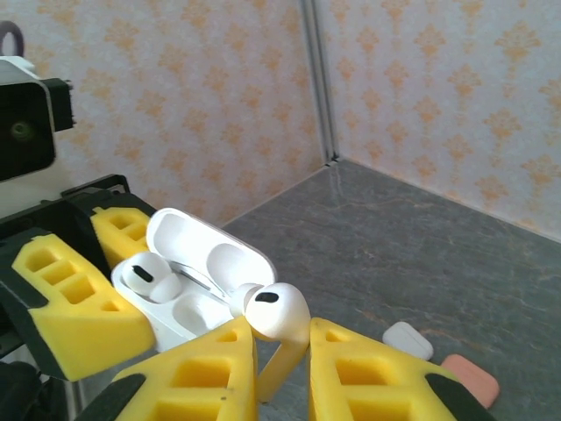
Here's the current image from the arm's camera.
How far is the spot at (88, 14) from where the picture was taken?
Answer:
0.556 meters
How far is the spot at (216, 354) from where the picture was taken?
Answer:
0.071 meters
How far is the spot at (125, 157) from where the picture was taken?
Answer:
0.673 meters
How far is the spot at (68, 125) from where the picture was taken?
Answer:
0.167 meters
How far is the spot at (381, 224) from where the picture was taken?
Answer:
0.662 meters
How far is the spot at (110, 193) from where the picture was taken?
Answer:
0.174 meters
